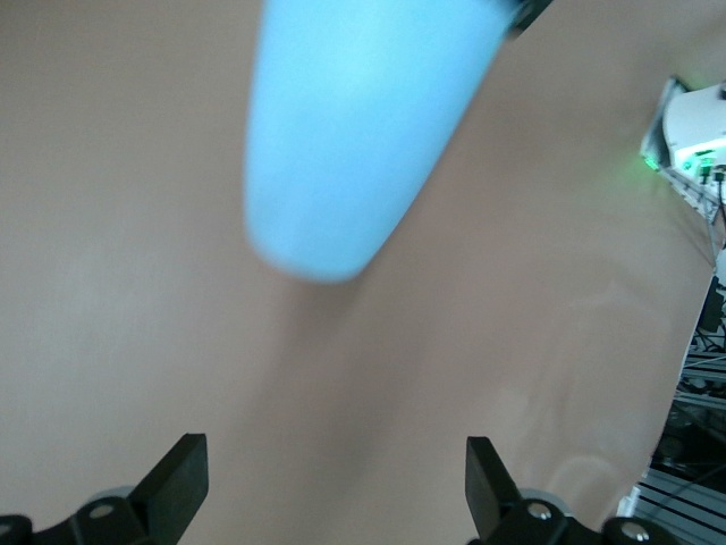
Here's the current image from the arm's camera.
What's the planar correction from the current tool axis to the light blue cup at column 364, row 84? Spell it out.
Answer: One centimetre right / fifteen centimetres up
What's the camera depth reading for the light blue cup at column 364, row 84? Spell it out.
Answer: Twenty centimetres
